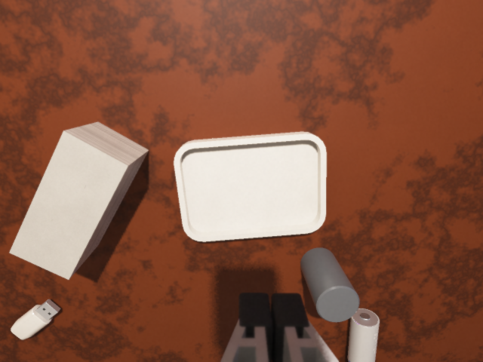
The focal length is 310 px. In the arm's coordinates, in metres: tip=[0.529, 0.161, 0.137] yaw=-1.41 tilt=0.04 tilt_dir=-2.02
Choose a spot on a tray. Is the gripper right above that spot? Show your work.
Tray: pixel (251, 185)
Where the gripper would land: (250, 198)
Error right in the picture ≈ 0.001 m
Error up in the picture ≈ 0.010 m
Picture right, in the arm's axes = (cos(yaw), sin(yaw)) = (cos(-1.41), sin(-1.41)) = (0.160, -0.987)
Picture up, in the arm's axes = (-sin(yaw), cos(yaw)) = (0.987, 0.160)
Move = error right × picture right + error up × picture up = 0.001 × (0.160, -0.987) + 0.010 × (0.987, 0.160) = (0.010, 0.001) m
Target = tip + move = (0.529, 0.161) + (0.010, 0.001) = (0.539, 0.162) m
Distance to move = √(0.010² + 0.001²) = 0.010 m
Lined up (within 0.02 m)? 0.010 < 0.02, so yes
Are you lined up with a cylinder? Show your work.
Cylinder: pixel (329, 286)
Where the gripper would land: (250, 198)
Error right in the picture ≈ 0.047 m
Error up in the picture ≈ -0.041 m
Picture right, in the arm's axes = (cos(yaw), sin(yaw)) = (cos(-1.41), sin(-1.41)) = (0.160, -0.987)
Picture up, in the arm's axes = (-sin(yaw), cos(yaw)) = (0.987, 0.160)
Move = error right × picture right + error up × picture up = 0.047 × (0.160, -0.987) + (-0.041) × (0.987, 0.160) = (-0.033, -0.053) m
Target = tip + move = (0.529, 0.161) + (-0.033, -0.053) = (0.496, 0.108) m
Distance to move = √((-0.033)² + (-0.053)²) = 0.062 m
Lined up (within 0.02 m)? 0.062 ≥ 0.02, so no
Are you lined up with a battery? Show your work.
Battery: pixel (363, 336)
Where the gripper would land: (250, 198)
Error right in the picture ≈ 0.087 m
Error up in the picture ≈ -0.106 m
Picture right, in the arm's axes = (cos(yaw), sin(yaw)) = (cos(-1.41), sin(-1.41)) = (0.160, -0.987)
Picture up, in the arm's axes = (-sin(yaw), cos(yaw)) = (0.987, 0.160)
Move = error right × picture right + error up × picture up = 0.087 × (0.160, -0.987) + (-0.106) × (0.987, 0.160) = (-0.091, -0.103) m
Target = tip + move = (0.529, 0.161) + (-0.091, -0.103) = (0.438, 0.058) m
Distance to move = √((-0.091)² + (-0.103)²) = 0.137 m
Lined up (within 0.02 m)? 0.137 ≥ 0.02, so no
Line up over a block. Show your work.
Block: pixel (78, 197)
Where the gripper would land: (250, 198)
Error right in the picture ≈ -0.099 m
Error up in the picture ≈ 0.016 m
Picture right, in the arm's axes = (cos(yaw), sin(yaw)) = (cos(-1.41), sin(-1.41)) = (0.160, -0.987)
Picture up, in the arm's axes = (-sin(yaw), cos(yaw)) = (0.987, 0.160)
Move = error right × picture right + error up × picture up = -0.099 × (0.160, -0.987) + 0.016 × (0.987, 0.160) = (0.000, 0.100) m
Target = tip + move = (0.529, 0.161) + (0.000, 0.100) = (0.529, 0.261) m
Distance to move = √(0.000² + 0.100²) = 0.100 m
Lined up before moving (within 0.02 m)? 0.100 ≥ 0.02, so no
